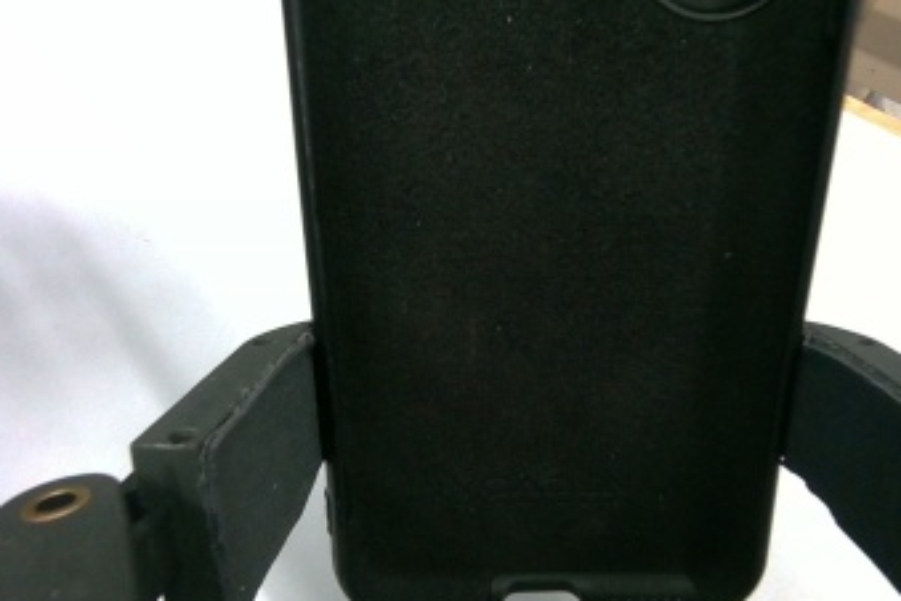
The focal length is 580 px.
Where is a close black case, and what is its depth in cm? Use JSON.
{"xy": [564, 147], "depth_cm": 8.3}
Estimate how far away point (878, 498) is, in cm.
7.5
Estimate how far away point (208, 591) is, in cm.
6.3
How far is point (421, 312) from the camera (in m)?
0.087
